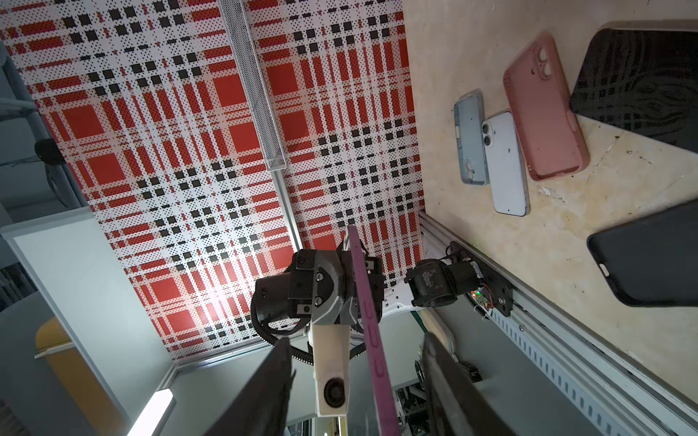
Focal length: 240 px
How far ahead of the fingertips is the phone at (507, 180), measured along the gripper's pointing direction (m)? 0.296
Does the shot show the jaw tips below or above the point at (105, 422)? above
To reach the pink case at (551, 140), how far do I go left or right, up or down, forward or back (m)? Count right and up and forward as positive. [+0.246, +0.028, +0.241]
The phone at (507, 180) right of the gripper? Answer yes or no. yes
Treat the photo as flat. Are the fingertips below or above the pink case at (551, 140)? below
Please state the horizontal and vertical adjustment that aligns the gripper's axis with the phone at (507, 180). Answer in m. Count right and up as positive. [+0.244, -0.041]
